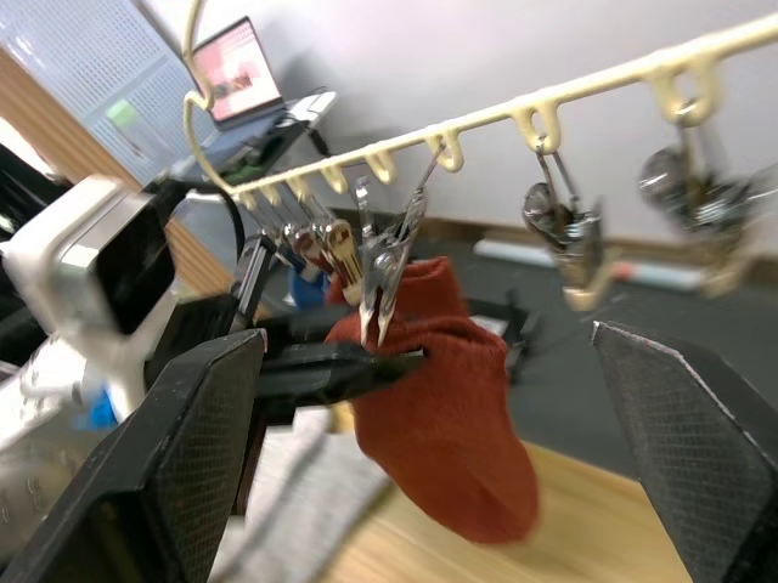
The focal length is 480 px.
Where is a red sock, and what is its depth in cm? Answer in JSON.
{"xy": [435, 430], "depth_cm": 19.4}
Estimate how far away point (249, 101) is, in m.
1.390
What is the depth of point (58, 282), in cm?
15.0
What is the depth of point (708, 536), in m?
0.069
